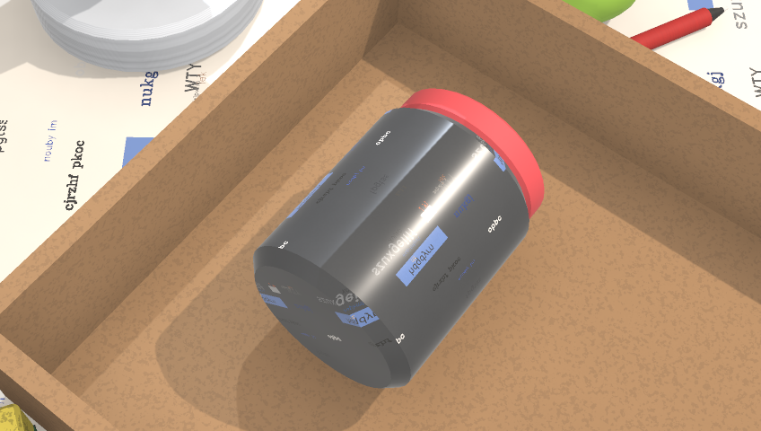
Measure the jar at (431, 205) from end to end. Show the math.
Actual size ≈ 13.7 cm
Edge pixels: (305, 346), (507, 123)
Size in pixels = √((507 - 305)² + (346 - 123)²) = 301 px
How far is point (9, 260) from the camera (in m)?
0.535
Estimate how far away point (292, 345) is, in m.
0.511
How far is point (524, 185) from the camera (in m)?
0.482
